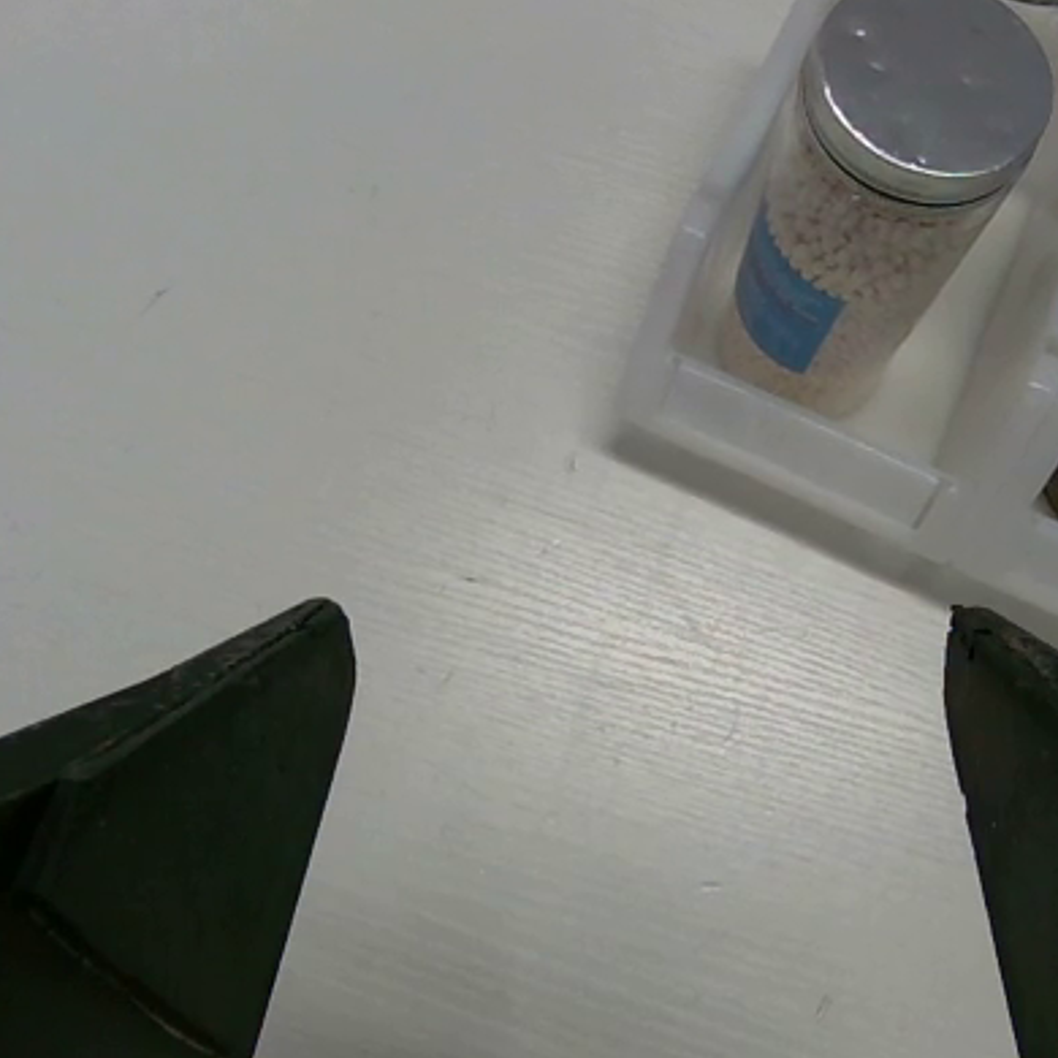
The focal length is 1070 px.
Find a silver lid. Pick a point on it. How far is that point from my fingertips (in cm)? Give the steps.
Where the fingertips would meet: pixel (643, 626), depth ≈ 14.9 cm
Silver lid: pixel (929, 77), depth ≈ 24.0 cm
Ahead = object depth − fingertip depth = 24.0 − 14.9 = 9.1 cm
Right of the fingertips ≈ 6.1 cm
Down from the fingertips ≈ -11.4 cm
Distance = √(ahead² + right² + down²) = √(9.1² + 6.1² + (-11.4)²) = 15.8 cm
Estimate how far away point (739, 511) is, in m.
0.365
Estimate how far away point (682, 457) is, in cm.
36.9
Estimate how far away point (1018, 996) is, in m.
0.116
